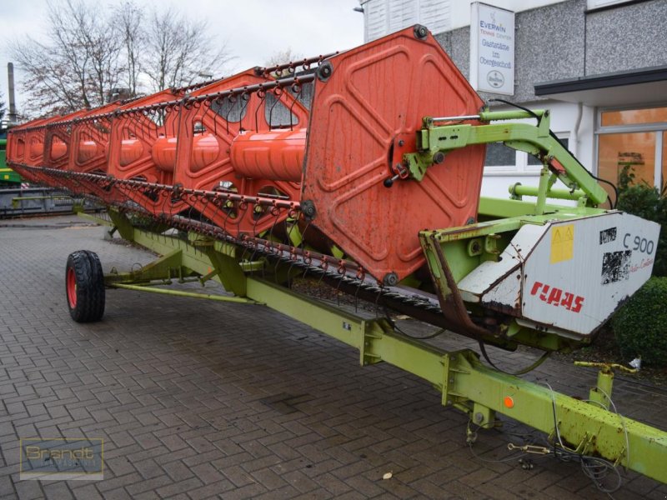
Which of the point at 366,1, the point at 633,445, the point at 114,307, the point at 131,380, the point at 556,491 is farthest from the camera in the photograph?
the point at 366,1

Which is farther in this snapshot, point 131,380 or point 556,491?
point 131,380

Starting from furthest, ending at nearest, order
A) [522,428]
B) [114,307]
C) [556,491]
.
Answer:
1. [114,307]
2. [522,428]
3. [556,491]

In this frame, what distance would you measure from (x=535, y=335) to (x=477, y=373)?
0.44 metres

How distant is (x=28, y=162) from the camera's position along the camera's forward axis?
13.5 m

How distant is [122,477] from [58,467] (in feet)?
1.52

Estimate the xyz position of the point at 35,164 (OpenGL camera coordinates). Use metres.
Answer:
(-5.84, 1.67, -12.86)

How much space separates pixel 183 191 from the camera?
5871 millimetres

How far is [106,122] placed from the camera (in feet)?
29.1

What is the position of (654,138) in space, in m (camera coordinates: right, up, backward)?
(4.25, 1.48, -8.71)

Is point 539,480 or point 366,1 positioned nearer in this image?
point 539,480

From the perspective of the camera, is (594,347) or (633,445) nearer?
(633,445)

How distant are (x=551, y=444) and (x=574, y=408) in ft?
1.64

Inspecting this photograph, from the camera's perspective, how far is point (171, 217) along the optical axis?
6.72m

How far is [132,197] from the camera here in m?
7.44

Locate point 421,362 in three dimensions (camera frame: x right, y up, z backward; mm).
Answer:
(565, -726, -4219)

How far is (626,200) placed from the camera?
675cm

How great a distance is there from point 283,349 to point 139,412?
2109 millimetres

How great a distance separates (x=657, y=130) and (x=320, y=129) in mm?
6654

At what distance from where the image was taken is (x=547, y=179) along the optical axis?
4.27 meters

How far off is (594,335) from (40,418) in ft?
13.3

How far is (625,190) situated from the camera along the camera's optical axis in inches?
273

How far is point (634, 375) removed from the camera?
237 inches
